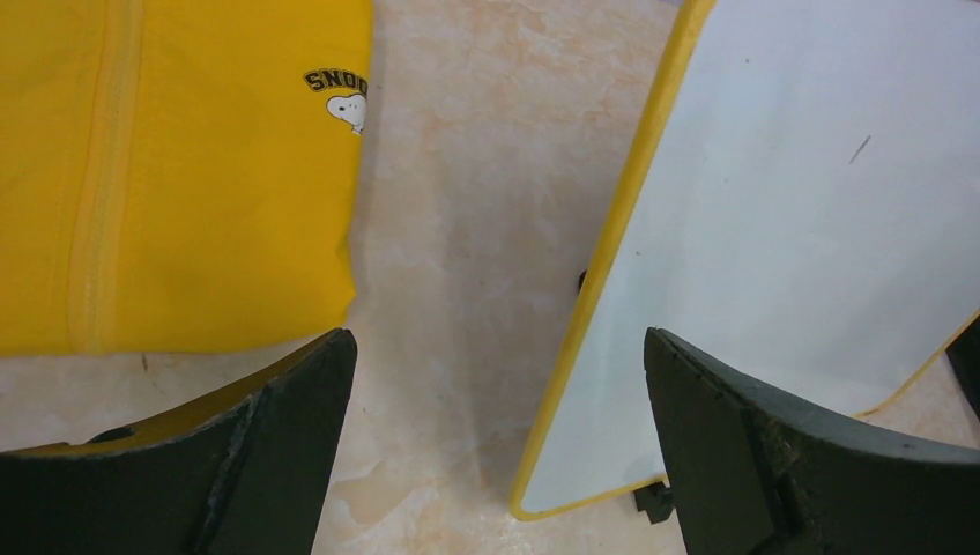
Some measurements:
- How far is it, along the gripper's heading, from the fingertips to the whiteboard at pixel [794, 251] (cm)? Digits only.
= 6.4
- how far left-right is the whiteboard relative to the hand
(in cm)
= right: 12.7
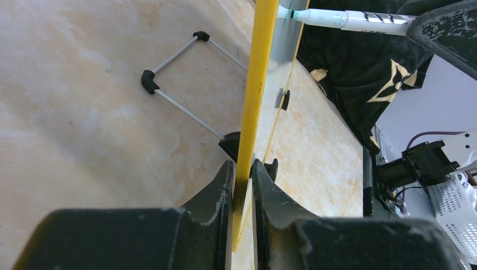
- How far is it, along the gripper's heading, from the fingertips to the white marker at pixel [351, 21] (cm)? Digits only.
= 5.3
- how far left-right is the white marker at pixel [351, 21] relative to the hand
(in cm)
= right: 6.0
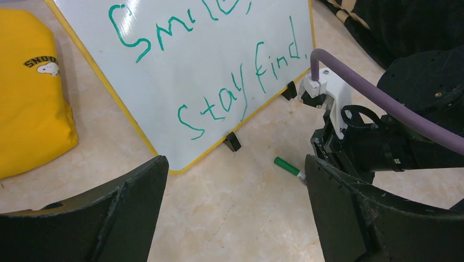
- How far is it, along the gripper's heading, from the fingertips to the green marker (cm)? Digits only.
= 12.5
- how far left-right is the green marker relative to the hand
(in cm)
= right: 6.9
